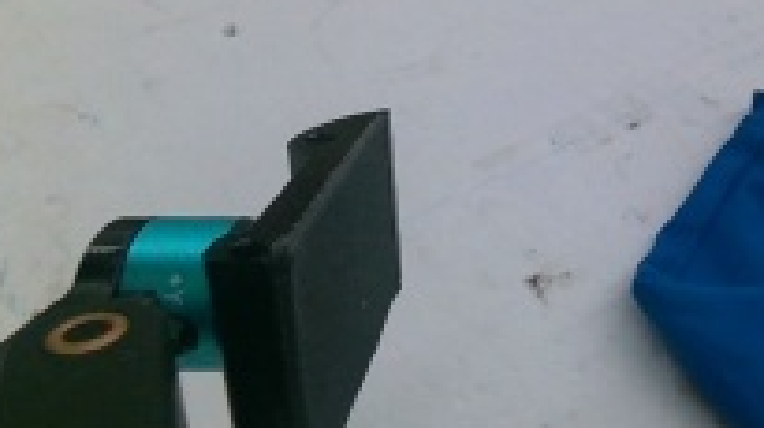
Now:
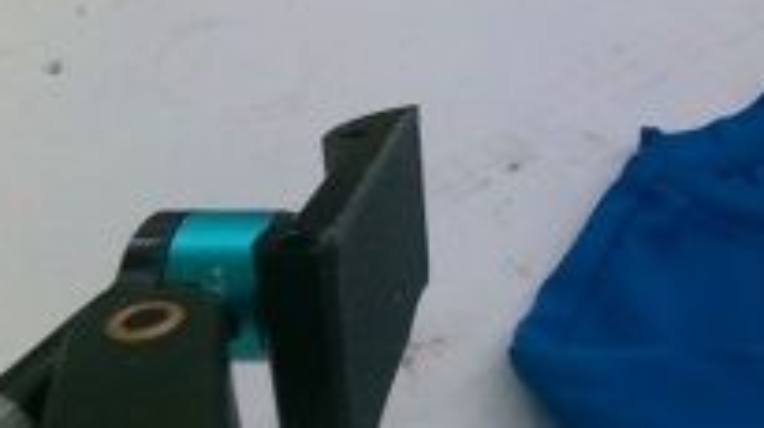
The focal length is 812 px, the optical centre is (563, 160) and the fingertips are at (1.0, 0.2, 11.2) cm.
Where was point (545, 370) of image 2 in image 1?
[664, 304]
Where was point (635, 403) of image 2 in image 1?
[745, 335]
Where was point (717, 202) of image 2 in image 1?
out of view
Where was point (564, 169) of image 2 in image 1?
[680, 128]
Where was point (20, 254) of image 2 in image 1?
[213, 187]
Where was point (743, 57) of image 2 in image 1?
out of view
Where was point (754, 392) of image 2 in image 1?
out of view
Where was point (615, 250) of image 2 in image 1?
[727, 202]
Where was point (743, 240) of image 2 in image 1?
out of view
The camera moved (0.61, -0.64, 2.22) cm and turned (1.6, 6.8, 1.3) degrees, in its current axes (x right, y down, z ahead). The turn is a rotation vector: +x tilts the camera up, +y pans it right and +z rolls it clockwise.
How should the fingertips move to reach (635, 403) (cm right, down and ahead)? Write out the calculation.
Same point in image 1: (745, 335)
Lens distortion: small
Without the rotation = (745, 335) rotated by (-1.6, -6.8, -1.3) degrees = (651, 352)
Parallax in y = 352 - 403 = -51 px
Pixels from centre = 352 - 160 = 192 px
Depth = (focal length × move down - pixels from centre × move ahead) / parallax = (812 × (-0.64) - 192 × 2.22) / (-51) = (-519.68 - 426.24) / (-51) = -945.92 / (-51) = 18.5 cm
Right of the camera = (x - centre x) × depth / focal length = (635 - 563) × 18.5 / 812 = 1.6 cm
Down from the camera = (y - centre y) × depth / focal length = (403 - 160) × 18.5 / 812 = 5.5 cm
Offset = (right, down, depth) - fingertips = (1.6, 5.5, 18.5) - (1.0, 0.2, 11.2) = (0.6, 5.3, 7.3) cm
Between the fingers? no
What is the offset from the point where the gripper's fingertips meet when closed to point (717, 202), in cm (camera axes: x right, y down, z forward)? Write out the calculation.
Same point in image 1: out of view, so can't triangulate
Depth ≈ 24.9 cm
Right of the camera = (x - centre x) × depth / focal length = (717 - 563) × 24.9 / 812 = 4.7 cm
Down from the camera = (y - centre y) × depth / focal length = (202 - 160) × 24.9 / 812 = 1.3 cm
Offset = (right, down, depth) - fingertips = (4.7, 1.3, 24.9) - (1.0, 0.2, 11.2) = (3.7, 1.1, 13.7) cm
Between the fingers? no
